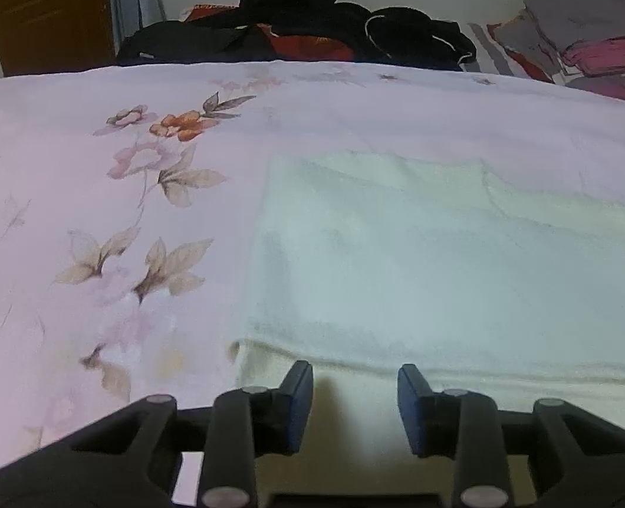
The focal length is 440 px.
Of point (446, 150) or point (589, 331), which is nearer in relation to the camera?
point (589, 331)

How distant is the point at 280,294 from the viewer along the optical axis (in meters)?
0.221

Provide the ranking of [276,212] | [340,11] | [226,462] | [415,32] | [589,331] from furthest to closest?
[340,11] → [415,32] → [276,212] → [589,331] → [226,462]

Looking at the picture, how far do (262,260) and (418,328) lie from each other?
92mm

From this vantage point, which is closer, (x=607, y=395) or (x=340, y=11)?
(x=607, y=395)

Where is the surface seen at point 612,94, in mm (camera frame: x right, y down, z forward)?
(838, -468, 975)

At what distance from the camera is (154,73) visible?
45.0 cm

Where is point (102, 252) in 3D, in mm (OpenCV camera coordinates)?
(-133, -2, 255)

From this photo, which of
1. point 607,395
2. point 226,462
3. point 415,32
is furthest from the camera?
point 415,32

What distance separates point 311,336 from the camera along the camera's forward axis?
0.662 feet

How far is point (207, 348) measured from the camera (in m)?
0.201

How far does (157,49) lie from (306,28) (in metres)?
0.418

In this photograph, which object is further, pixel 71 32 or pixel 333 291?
pixel 71 32

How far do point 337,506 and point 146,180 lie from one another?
28.6 cm

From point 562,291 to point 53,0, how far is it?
239.0 cm

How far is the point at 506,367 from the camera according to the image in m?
0.182

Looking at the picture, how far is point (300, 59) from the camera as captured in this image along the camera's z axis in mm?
1021

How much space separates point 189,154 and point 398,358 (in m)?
0.219

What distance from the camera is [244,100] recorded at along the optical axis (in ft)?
1.230

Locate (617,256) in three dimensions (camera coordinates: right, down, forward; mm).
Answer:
(189, 0, 226)

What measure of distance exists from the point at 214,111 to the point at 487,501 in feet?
1.198

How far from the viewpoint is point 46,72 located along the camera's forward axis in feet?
6.163

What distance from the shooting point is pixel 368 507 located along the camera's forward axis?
58 millimetres
